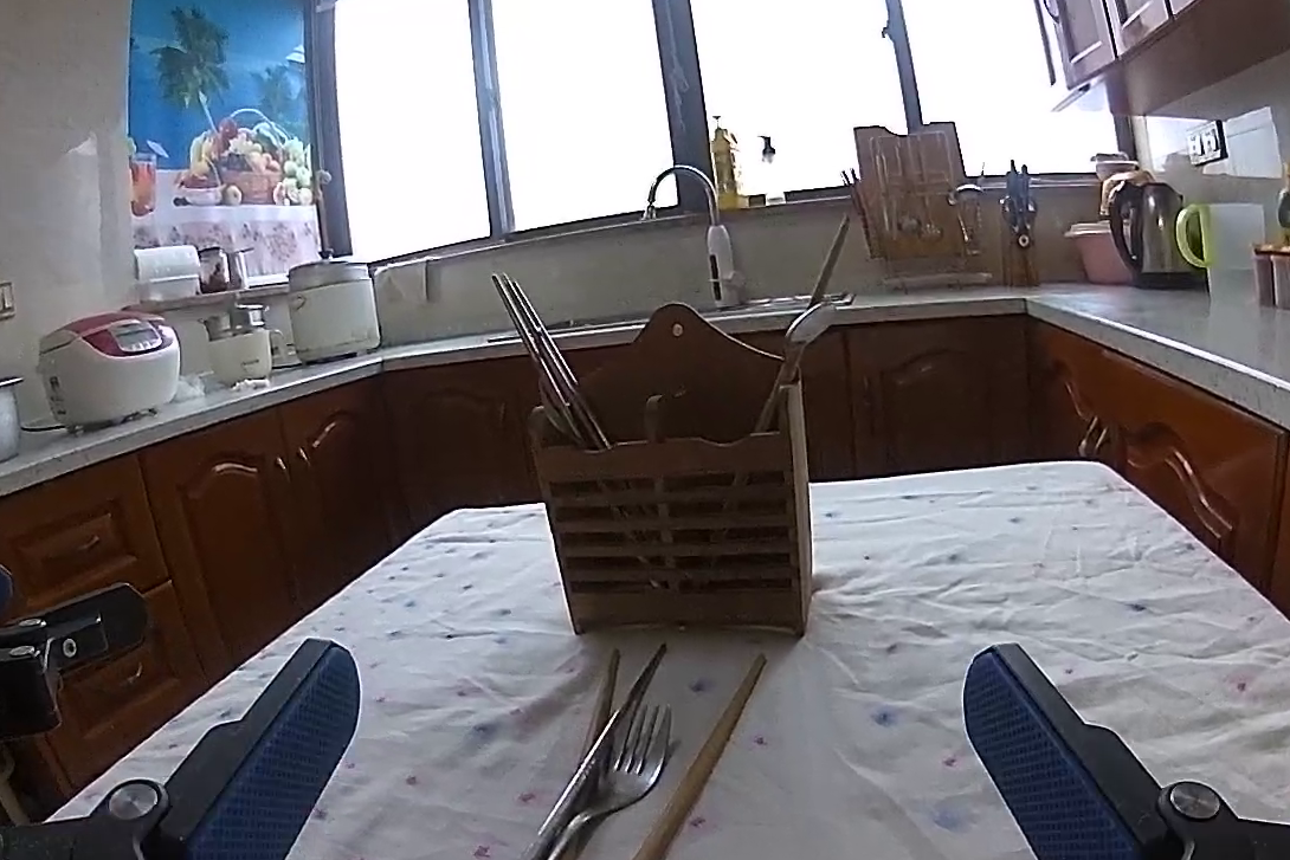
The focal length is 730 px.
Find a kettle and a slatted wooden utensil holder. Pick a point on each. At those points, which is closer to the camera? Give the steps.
Kettle: pixel (1145, 212), depth ≈ 120.5 cm
Slatted wooden utensil holder: pixel (677, 528), depth ≈ 39.9 cm
Comparison: 39.9 < 120.5
Closer to the camera: slatted wooden utensil holder
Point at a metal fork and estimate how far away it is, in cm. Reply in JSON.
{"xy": [638, 762], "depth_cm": 29.5}
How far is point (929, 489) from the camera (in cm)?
58.2
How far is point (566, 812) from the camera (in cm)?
26.3
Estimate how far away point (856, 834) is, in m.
0.233
